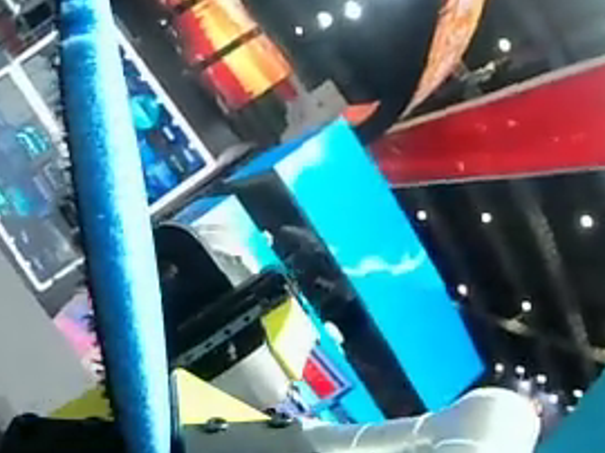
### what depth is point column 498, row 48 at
3896 millimeters

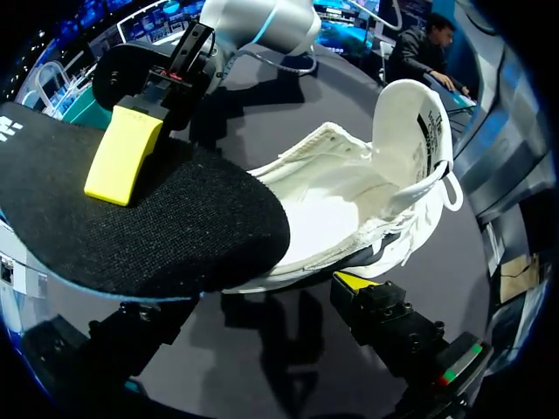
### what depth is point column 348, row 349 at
141 millimeters

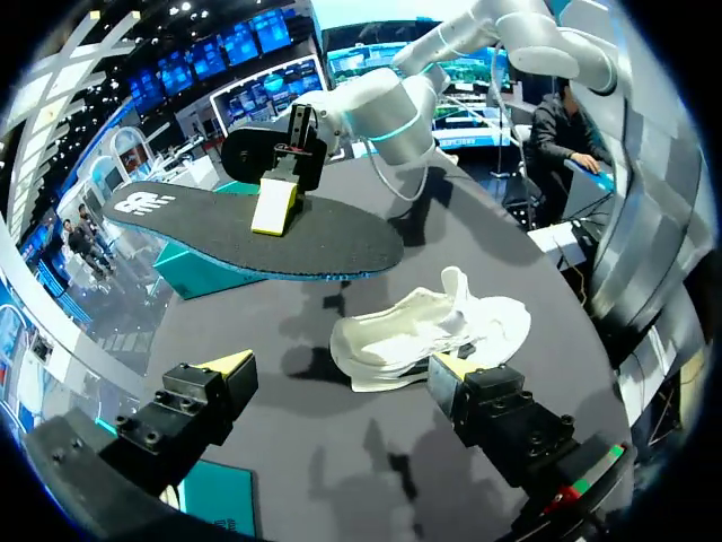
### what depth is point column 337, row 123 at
271 millimeters

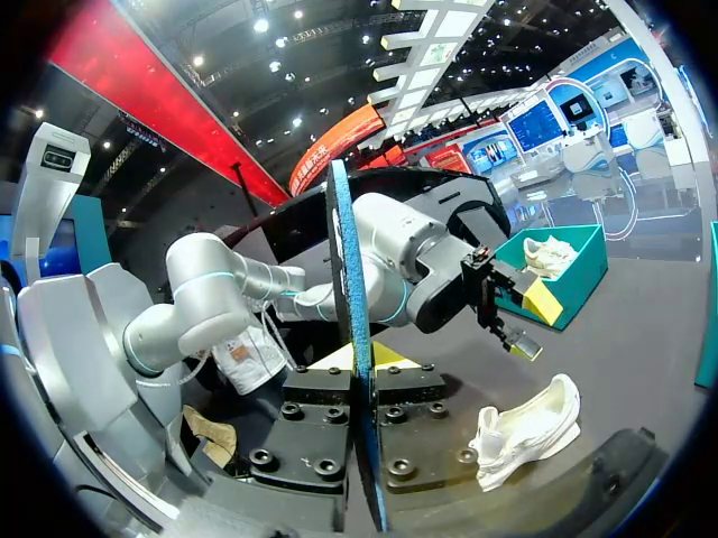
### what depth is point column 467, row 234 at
2710 millimeters

